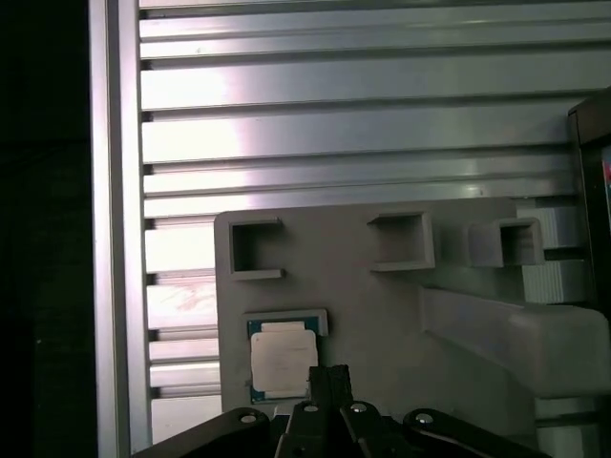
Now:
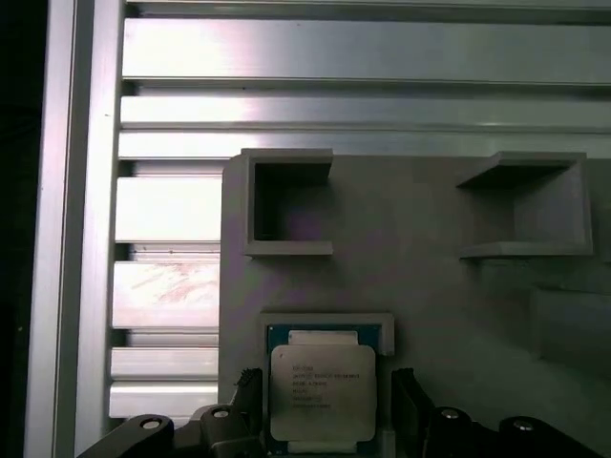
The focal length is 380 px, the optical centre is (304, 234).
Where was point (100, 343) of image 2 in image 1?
[141, 340]
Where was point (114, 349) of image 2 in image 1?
[150, 343]
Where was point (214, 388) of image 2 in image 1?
[216, 364]
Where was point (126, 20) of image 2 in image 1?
[143, 124]
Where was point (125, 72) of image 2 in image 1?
[144, 159]
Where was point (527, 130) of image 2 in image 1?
[415, 180]
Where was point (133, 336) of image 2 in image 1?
[161, 334]
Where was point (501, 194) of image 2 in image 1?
[396, 226]
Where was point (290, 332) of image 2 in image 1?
[262, 324]
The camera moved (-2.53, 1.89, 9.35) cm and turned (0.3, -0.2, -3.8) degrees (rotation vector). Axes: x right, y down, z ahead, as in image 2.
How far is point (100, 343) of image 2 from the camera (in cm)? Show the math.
In image 1: (141, 340)
Lens distortion: small
Without the rotation = (141, 340) rotated by (-0.3, 0.2, 3.8) degrees = (136, 331)
Parallax in x = 136 - 100 = 36 px
Pixels from centre = 136 - 304 = -168 px
Depth = (focal length · move right - pixels from centre · move ahead) / parallax = (380 · (-2.53) - (-168) · 9.35) / 36 = (-961.4 - (-1570.8)) / 36 = 609.4 / 36 = 16.9 cm
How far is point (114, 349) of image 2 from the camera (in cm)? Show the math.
In image 1: (150, 343)
Lens distortion: small
Without the rotation = (150, 343) rotated by (-0.3, 0.2, 3.8) degrees = (144, 335)
Parallax in x = 144 - 114 = 30 px
Pixels from centre = 144 - 304 = -160 px
Depth = (focal length · move right - pixels from centre · move ahead) / parallax = (380 · (-2.53) - (-160) · 9.35) / 30 = (-961.4 - (-1496)) / 30 = 534.6 / 30 = 17.8 cm
